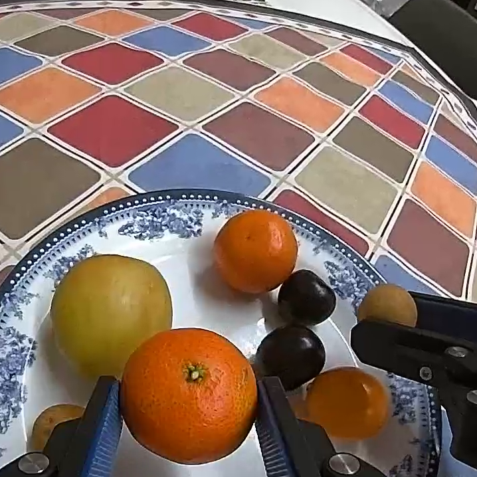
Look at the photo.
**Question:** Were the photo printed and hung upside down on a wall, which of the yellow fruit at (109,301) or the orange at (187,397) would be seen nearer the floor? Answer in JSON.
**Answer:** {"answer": "the yellow fruit"}

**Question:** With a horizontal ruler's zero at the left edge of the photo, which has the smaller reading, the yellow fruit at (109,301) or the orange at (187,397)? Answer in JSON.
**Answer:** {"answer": "the yellow fruit"}

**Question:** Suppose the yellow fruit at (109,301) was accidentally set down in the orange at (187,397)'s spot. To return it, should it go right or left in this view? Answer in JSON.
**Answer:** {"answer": "left"}

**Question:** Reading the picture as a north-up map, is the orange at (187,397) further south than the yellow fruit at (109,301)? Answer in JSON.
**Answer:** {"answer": "yes"}

